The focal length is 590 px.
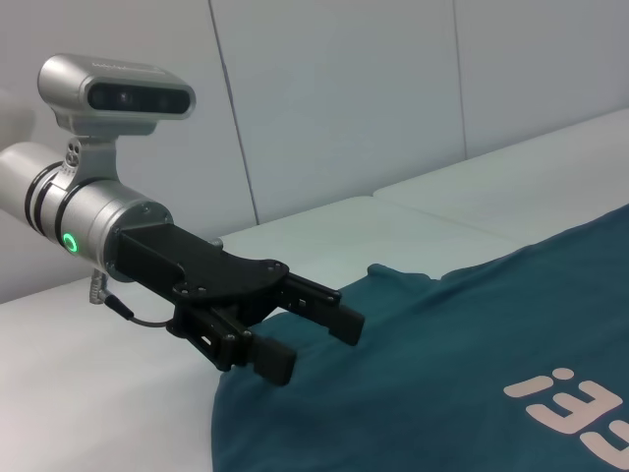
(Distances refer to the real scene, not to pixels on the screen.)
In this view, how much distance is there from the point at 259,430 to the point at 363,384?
0.082 m

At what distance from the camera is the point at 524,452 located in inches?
13.61

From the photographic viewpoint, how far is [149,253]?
1.183 feet

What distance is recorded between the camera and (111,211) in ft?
1.244

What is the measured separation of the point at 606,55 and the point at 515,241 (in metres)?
0.647

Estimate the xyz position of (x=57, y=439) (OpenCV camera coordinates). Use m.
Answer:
(-0.197, 0.151, 0.452)

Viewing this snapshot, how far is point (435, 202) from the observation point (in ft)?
2.753

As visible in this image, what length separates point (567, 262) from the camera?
57.6cm

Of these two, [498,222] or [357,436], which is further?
[498,222]

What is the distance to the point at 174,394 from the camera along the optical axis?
0.482 metres

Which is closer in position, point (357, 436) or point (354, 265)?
point (357, 436)

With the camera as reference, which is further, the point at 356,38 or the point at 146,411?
the point at 356,38

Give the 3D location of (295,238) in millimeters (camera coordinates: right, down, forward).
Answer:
(-34, 0, 801)

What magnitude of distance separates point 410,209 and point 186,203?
317mm

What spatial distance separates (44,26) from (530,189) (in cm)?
64.8

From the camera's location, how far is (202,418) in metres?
0.446

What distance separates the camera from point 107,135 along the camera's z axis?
39.2 centimetres
